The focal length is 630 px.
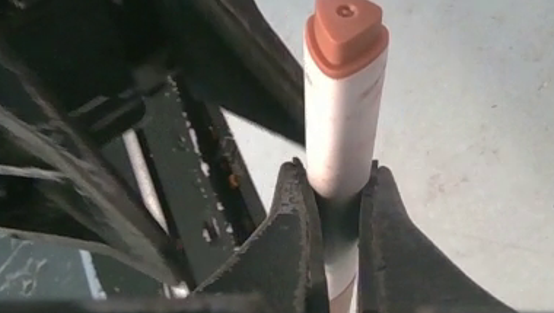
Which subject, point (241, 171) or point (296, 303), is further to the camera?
point (241, 171)

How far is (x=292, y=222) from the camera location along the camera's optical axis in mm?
106

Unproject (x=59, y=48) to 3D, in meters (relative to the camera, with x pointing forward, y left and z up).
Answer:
(0.191, 0.063, 0.032)

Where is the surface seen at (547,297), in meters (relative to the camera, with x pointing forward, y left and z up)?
(0.314, -0.138, -0.072)

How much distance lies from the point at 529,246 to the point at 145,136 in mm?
290

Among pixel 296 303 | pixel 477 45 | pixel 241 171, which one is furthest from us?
pixel 241 171

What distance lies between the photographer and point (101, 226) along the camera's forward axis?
0.542ft

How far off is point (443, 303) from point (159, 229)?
85 millimetres

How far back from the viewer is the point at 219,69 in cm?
18.7

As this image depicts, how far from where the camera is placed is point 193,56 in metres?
0.196

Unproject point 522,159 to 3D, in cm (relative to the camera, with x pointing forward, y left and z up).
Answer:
(32.9, -13.3, -0.2)

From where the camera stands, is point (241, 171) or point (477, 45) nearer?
point (477, 45)

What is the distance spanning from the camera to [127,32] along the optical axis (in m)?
0.203

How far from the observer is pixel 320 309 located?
7.2 centimetres

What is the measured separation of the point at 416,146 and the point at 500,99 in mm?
56

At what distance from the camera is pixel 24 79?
15.1cm

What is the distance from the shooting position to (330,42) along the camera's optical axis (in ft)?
0.294

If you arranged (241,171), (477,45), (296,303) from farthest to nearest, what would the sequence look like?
(241,171) → (477,45) → (296,303)

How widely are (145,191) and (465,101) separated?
24.5 cm

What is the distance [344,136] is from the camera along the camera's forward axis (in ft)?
0.339

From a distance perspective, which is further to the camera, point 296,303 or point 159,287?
point 159,287

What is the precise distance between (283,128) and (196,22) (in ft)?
0.128
